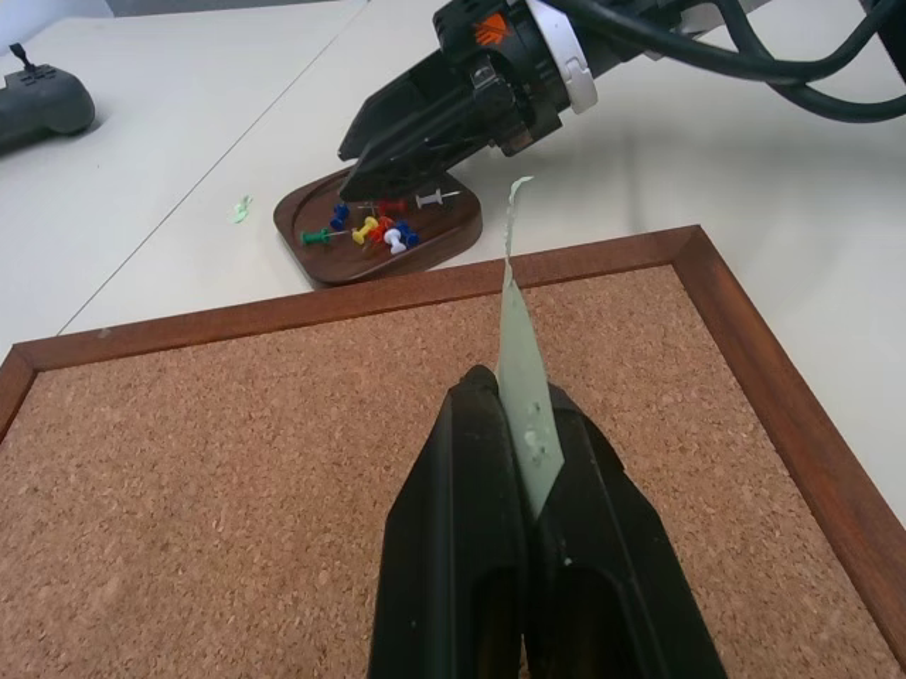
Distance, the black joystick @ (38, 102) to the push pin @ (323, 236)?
29.8 cm.

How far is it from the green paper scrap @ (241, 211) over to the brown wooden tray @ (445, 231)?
13.7 cm.

